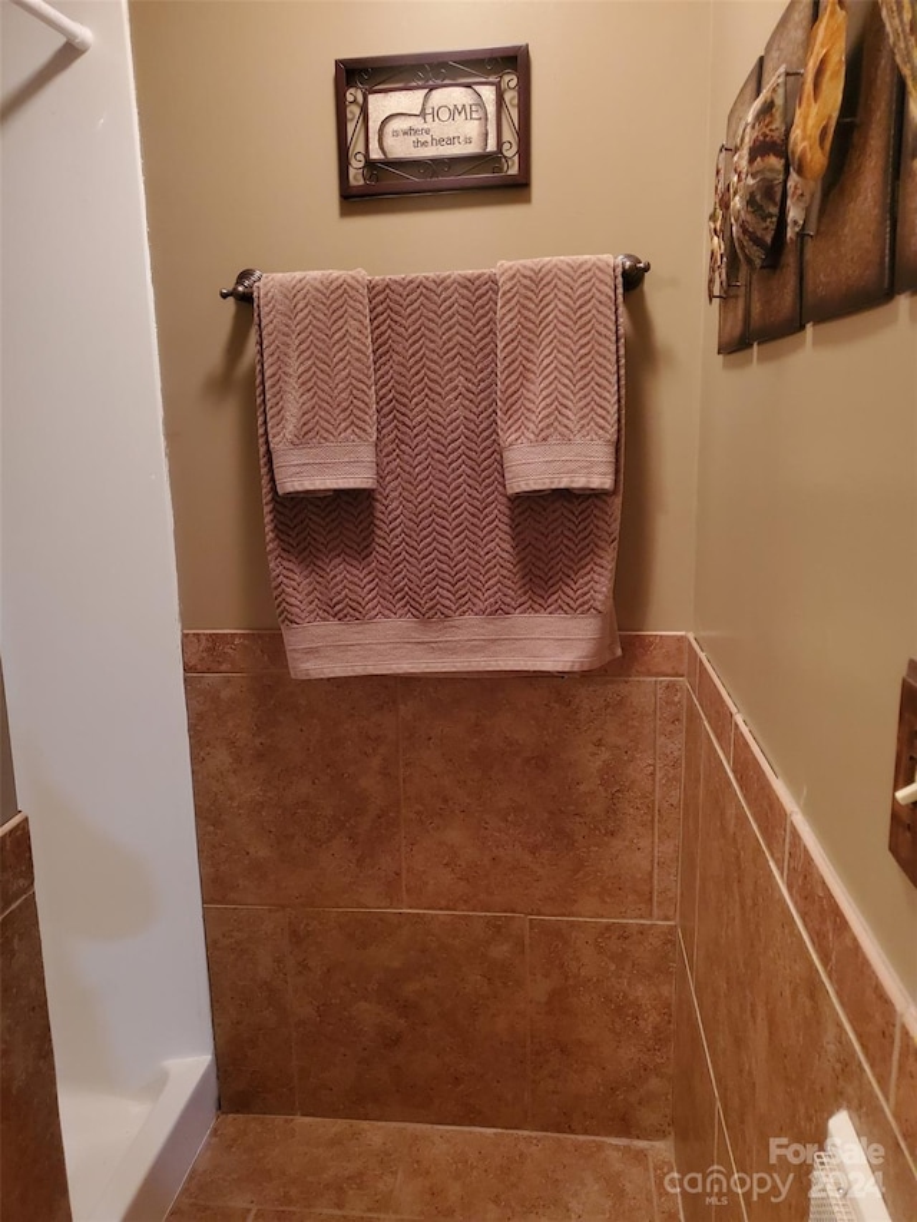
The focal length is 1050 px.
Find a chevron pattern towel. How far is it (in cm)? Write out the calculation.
Pixel: (439, 517)
Edges: (407, 277), (459, 669)
Apparent size = √((459 - 407)² + (669 - 277)²) = 395 px
Physical size ≈ 62.5 cm
Depth = focal length · physical size / apparent size = 1050 · 62.5 / 395 = 166.1 cm
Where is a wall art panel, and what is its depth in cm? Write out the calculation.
Pixel: (734, 262)
Edges: (731, 351), (760, 59)
Apparent size = √((760 - 731)² + (351 - 59)²) = 293 px
Physical size ≈ 39.3 cm
Depth = focal length · physical size / apparent size = 1050 · 39.3 / 293 = 140.8 cm
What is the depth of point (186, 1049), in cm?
200.2
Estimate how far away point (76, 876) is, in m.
1.96
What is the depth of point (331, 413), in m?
1.62
